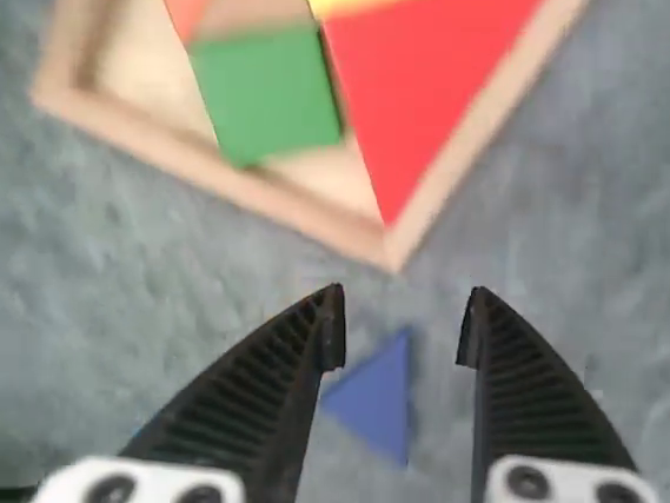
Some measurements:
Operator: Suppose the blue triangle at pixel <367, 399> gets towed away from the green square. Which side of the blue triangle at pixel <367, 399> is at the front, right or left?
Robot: Right.
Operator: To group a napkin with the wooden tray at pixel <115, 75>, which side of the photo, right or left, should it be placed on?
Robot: Left.
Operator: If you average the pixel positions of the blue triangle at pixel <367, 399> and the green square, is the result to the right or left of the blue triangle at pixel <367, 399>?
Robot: Left.
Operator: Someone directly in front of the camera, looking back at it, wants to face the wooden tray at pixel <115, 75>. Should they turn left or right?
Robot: Right.
